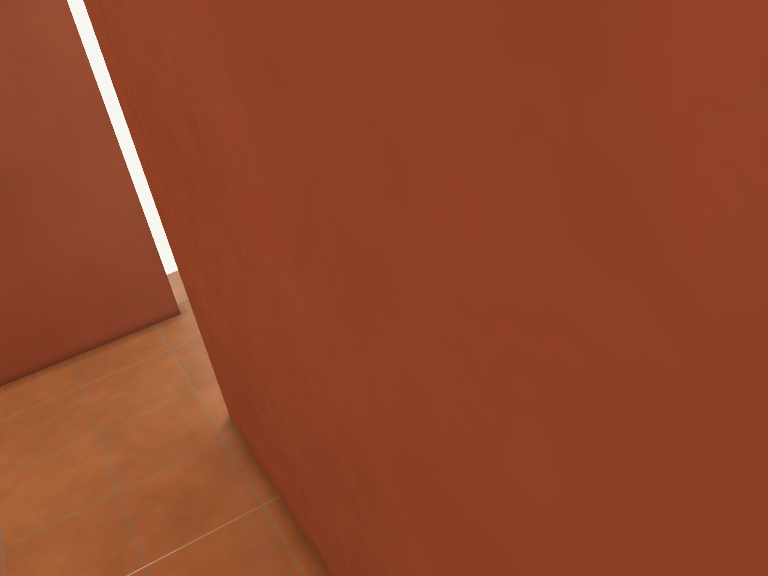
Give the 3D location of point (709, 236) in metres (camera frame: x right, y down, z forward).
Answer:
(0.137, -0.022, 0.305)

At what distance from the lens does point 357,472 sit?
3.321 ft

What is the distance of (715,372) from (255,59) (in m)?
0.552

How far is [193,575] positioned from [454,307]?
1374mm

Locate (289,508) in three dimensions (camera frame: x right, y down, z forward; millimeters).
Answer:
(-230, 536, 1766)

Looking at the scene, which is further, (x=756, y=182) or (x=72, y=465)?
(x=72, y=465)

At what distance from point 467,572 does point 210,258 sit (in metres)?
0.845

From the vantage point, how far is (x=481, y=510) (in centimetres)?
65.4

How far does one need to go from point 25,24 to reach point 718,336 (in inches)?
91.81

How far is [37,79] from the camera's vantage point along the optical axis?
7.272 feet

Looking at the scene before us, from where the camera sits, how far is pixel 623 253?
0.356 meters

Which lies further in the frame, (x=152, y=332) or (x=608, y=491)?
(x=152, y=332)

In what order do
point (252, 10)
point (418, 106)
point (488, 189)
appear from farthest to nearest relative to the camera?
point (252, 10)
point (418, 106)
point (488, 189)

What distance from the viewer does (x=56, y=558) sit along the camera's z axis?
1773 mm

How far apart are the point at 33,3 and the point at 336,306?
6.122ft

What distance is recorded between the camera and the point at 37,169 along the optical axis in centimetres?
230.9

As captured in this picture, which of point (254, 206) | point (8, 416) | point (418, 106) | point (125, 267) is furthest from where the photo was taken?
point (125, 267)

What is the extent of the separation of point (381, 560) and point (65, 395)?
166.3cm

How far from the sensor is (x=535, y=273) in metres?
0.431

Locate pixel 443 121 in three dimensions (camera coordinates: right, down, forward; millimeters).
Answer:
(37, -105, 457)

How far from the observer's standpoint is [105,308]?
8.473ft

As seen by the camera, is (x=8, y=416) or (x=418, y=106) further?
(x=8, y=416)

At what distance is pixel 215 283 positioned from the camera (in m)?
1.458
